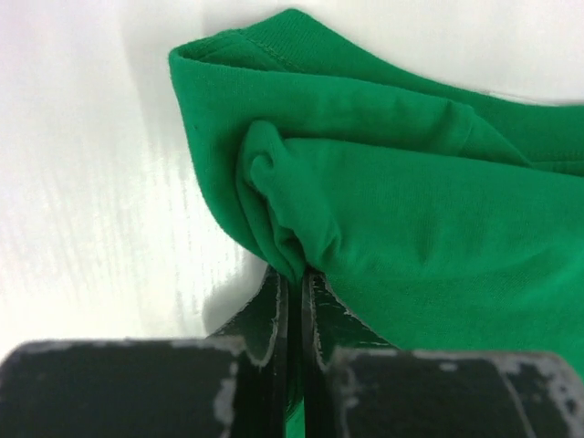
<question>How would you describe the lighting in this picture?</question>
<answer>Bright, with soft shadows</answer>
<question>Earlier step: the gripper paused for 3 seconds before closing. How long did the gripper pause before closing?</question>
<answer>It paused for 3 seconds.</answer>
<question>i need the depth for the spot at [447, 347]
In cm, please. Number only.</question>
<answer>15.4</answer>
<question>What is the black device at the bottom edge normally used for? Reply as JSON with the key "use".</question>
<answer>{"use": "gripping and holding objects"}</answer>
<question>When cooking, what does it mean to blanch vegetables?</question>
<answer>Boil briefly, then cool in ice water</answer>
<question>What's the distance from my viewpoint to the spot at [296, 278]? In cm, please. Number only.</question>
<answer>12.2</answer>
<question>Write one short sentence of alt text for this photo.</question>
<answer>A black gripper is at a folded piece of green fabric on a white surface.</answer>
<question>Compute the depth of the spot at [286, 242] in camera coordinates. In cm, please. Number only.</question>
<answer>12.9</answer>
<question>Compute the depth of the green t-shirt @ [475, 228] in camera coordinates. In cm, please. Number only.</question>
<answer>13.1</answer>
